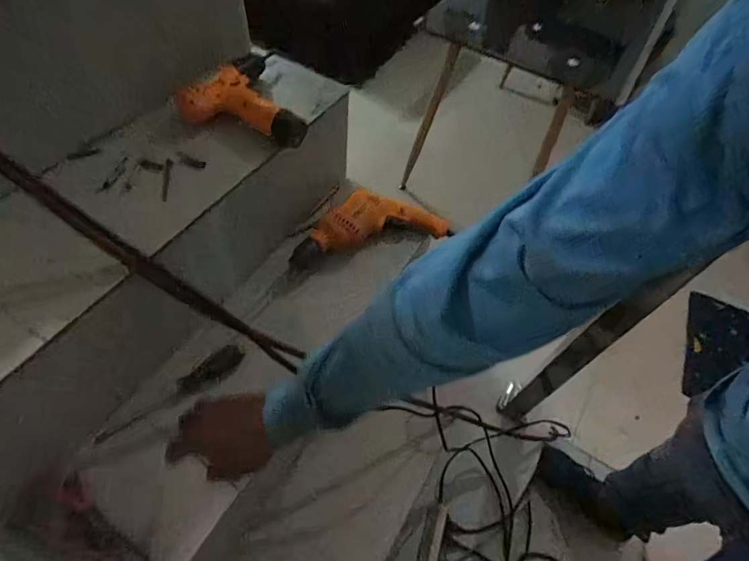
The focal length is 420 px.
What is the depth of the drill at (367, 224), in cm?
85.9
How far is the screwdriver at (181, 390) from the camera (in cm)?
65.7
